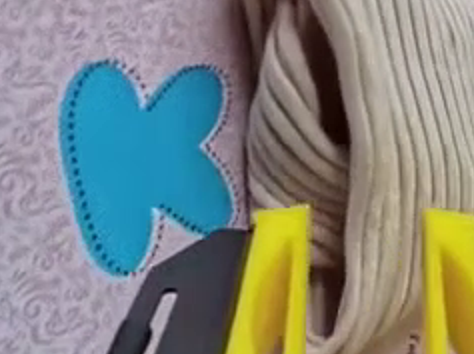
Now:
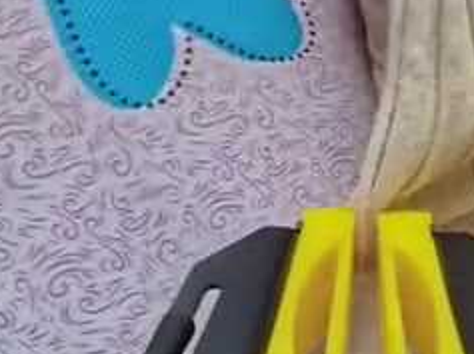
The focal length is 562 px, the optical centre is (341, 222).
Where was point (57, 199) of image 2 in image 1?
[68, 351]
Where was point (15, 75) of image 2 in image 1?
[43, 246]
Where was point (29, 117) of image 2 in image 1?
[51, 282]
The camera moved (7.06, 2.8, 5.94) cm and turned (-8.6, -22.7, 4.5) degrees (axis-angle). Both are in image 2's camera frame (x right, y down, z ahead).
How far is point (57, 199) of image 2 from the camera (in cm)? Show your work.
Same point in image 1: (68, 351)
Lens distortion: too large to triangulate
Depth ≈ 15.7 cm
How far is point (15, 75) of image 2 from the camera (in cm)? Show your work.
Same point in image 1: (43, 246)
Lens distortion: too large to triangulate
Depth ≈ 14.8 cm
